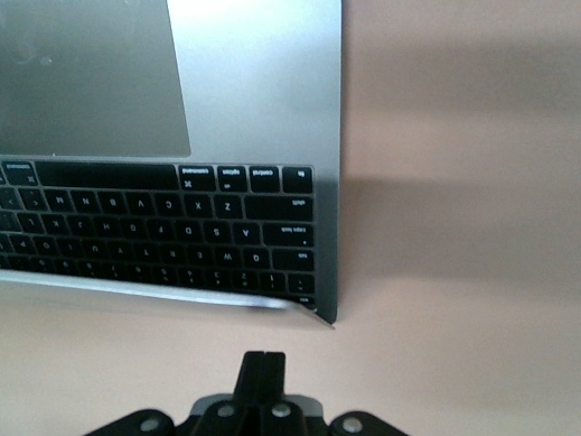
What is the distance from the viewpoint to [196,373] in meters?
0.35

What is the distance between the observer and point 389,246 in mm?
267

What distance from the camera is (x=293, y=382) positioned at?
1.112ft

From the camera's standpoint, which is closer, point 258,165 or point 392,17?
point 392,17

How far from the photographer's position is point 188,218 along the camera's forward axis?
0.27 m

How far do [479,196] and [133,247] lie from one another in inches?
8.57

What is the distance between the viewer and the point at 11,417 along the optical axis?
42.7cm

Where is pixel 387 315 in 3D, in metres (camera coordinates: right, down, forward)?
(0.066, 0.066, 0.293)

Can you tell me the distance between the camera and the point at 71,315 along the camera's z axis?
0.34 metres

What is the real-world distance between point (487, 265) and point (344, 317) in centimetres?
10.0

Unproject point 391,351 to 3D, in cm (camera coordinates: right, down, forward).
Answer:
(7.2, 9.5, 30.8)

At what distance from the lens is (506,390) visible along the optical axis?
31.0 centimetres

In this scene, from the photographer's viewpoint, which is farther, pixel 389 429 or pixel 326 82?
pixel 326 82

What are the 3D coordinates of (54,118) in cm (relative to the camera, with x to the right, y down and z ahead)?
(-13.6, -5.8, 25.0)

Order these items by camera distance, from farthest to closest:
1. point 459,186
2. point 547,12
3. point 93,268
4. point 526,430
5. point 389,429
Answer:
point 526,430 > point 93,268 > point 459,186 > point 547,12 > point 389,429

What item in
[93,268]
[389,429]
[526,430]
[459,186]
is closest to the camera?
[389,429]

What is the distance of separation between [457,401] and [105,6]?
345 mm

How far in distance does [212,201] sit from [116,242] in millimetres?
78

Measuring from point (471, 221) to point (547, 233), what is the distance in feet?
0.14

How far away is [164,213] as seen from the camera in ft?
0.89

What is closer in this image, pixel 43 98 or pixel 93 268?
pixel 43 98

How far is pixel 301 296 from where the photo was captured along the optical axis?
288mm

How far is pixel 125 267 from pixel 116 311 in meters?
0.05
